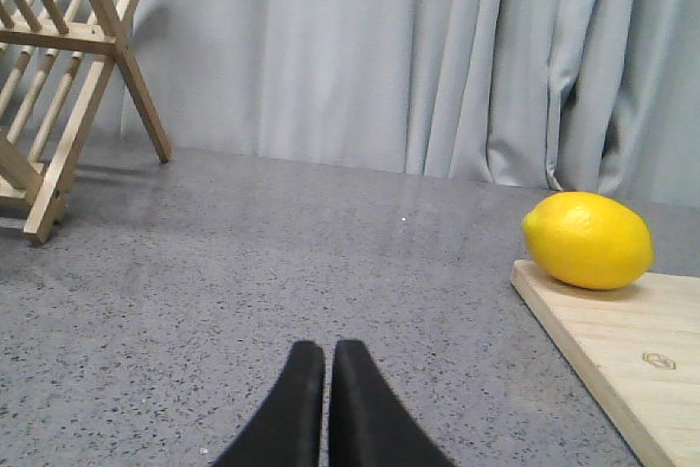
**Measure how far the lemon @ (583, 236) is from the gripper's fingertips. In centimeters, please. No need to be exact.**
31 centimeters

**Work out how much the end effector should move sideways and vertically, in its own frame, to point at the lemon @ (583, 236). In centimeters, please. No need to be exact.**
right by 17 centimeters; down by 7 centimeters

